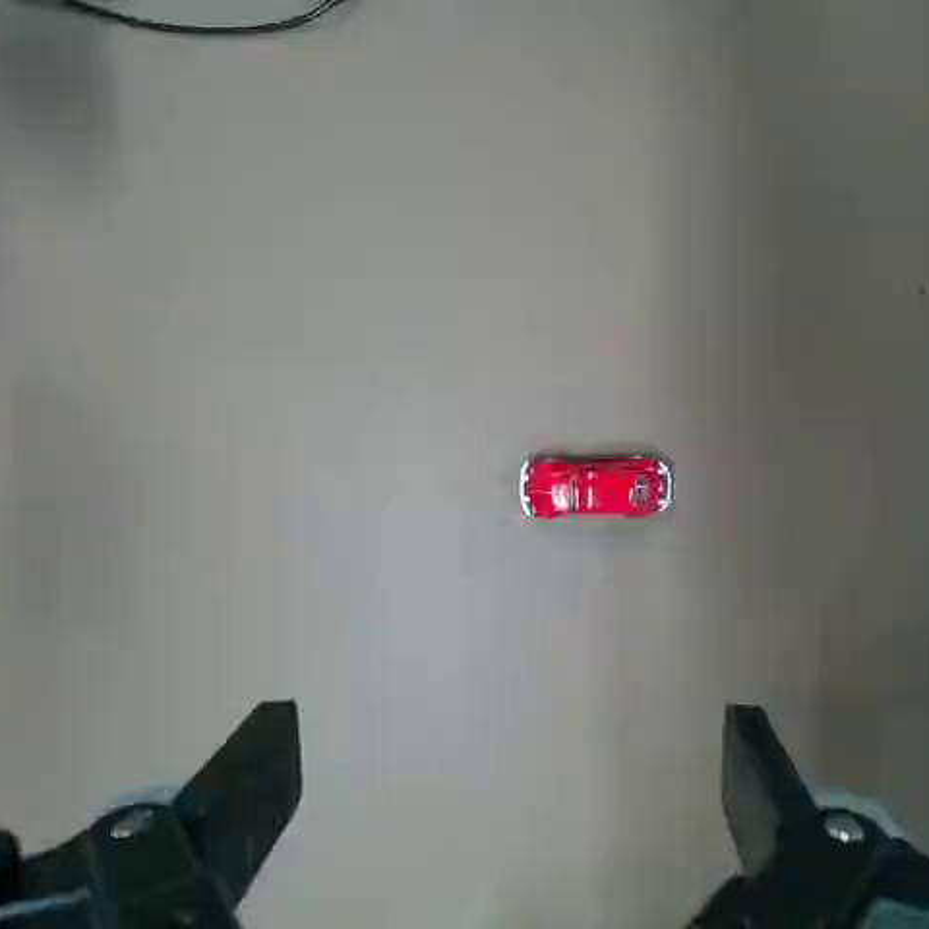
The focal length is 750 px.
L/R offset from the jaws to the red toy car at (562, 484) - 0.7 cm to the right.
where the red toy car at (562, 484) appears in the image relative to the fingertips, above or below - Above.
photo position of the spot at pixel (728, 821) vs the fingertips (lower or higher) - Lower.
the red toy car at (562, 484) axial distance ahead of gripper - 42.2 cm.
